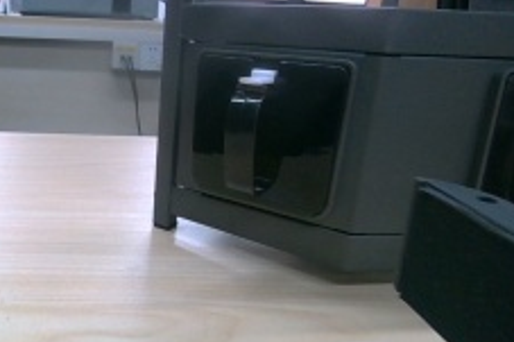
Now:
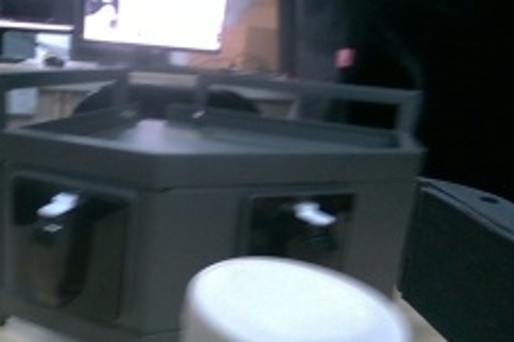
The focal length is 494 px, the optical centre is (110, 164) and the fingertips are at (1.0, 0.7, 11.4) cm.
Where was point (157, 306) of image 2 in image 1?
[373, 201]
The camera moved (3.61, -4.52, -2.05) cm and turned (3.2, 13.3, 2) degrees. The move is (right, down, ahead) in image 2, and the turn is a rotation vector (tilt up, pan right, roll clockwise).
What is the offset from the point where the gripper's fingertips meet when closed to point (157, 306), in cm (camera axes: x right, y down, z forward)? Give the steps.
Same point in image 1: (373, 201)
Lens distortion: small
With the camera's turn undone = (373, 201) rotated by (-3.2, -13.3, -2) degrees = (242, 218)
Shift in y = 218 - 306 = -88 px
Pixels from centre = 218 - 164 = 54 px
Depth = (focal length × move down - pixels from centre × move ahead) / shift = (494 × (-4.52) - 54 × (-2.05)) / (-88) = (-2232.88 - (-110.7)) / (-88) = -2122.18 / (-88) = 24.1 cm
Right of the camera = (x - centre x) × depth / focal length = (157 - 110) × 24.1 / 494 = 2.3 cm
Down from the camera = (y - centre y) × depth / focal length = (306 - 164) × 24.1 / 494 = 6.9 cm
From the fingertips = (right, down, depth) - fingertips = (2.3, 6.9, 24.1) - (1.0, 0.7, 11.4) = (1.3, 6.2, 12.7) cm
Would the fingertips close on that exact spot? no
